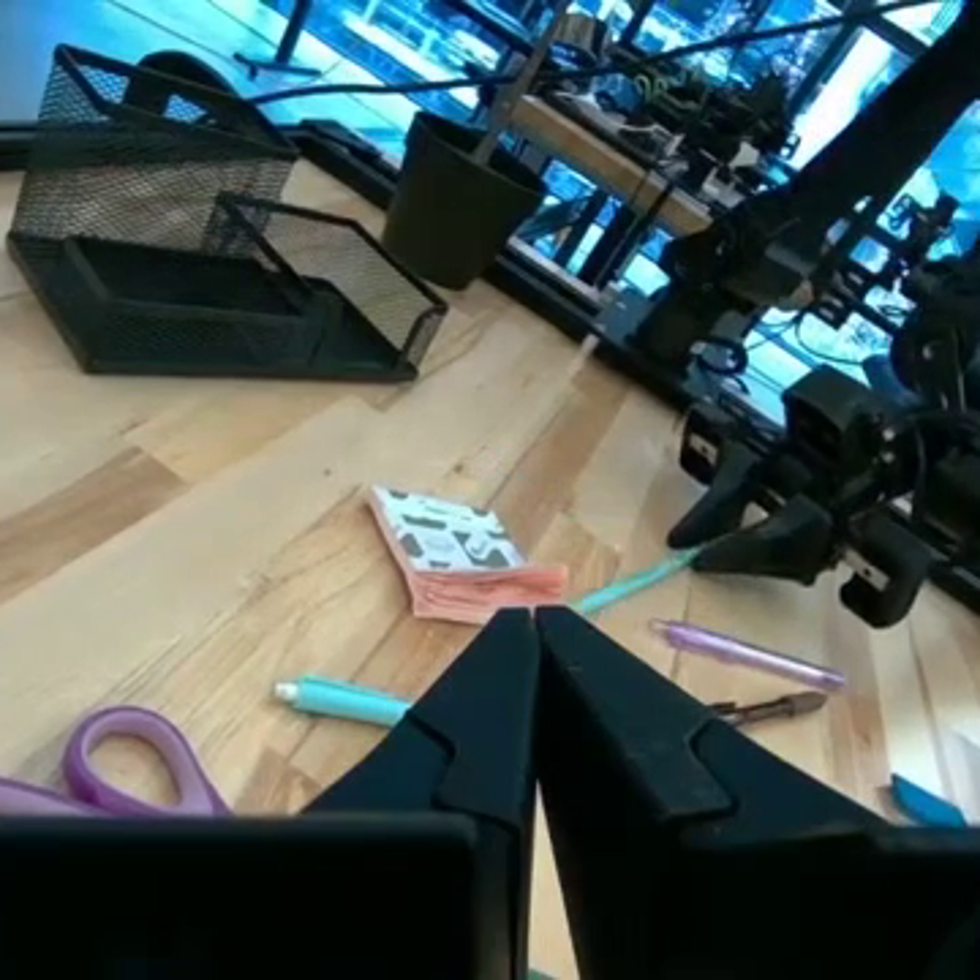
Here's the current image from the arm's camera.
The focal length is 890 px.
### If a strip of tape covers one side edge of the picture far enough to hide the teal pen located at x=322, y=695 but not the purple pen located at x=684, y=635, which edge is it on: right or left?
Left

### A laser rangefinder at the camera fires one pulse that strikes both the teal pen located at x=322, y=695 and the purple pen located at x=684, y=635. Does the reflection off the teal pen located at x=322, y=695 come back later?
No

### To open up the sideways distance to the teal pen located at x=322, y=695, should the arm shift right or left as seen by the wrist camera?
Right

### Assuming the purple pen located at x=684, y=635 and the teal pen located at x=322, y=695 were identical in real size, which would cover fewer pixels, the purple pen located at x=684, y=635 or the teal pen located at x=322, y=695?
The purple pen

